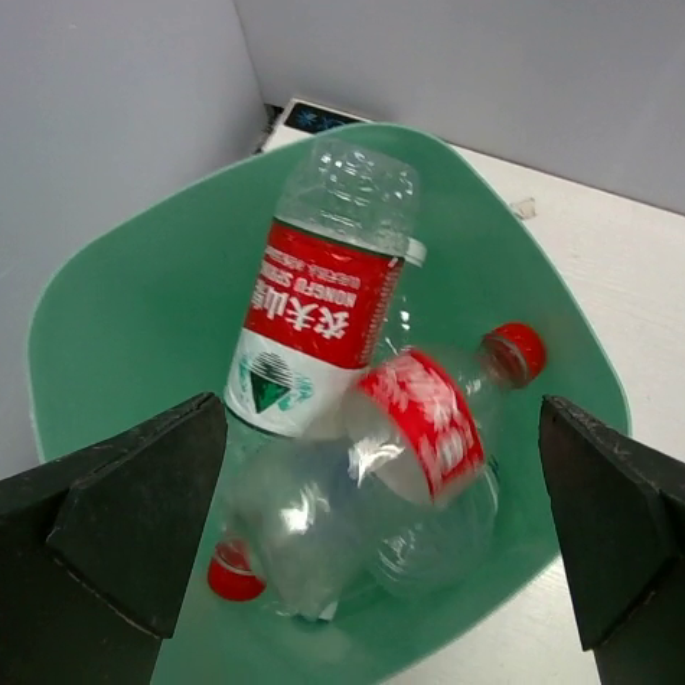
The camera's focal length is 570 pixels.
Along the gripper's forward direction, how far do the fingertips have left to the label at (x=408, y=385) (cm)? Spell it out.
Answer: Six centimetres.
